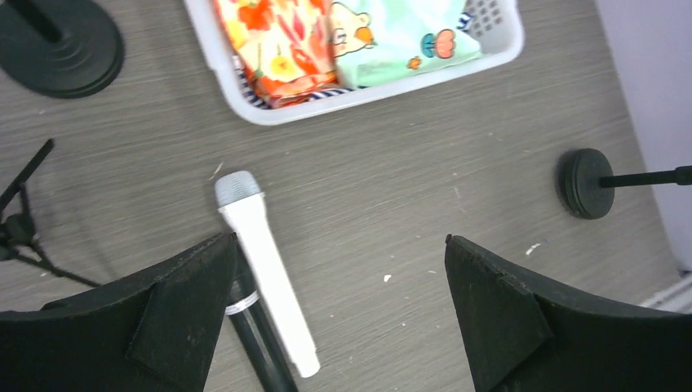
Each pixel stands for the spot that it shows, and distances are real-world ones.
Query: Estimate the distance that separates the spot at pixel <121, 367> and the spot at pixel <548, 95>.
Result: around 63.2cm
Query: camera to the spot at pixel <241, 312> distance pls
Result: around 35.7cm
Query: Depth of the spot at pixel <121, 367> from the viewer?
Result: around 7.3cm
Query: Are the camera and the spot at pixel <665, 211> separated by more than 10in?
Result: yep
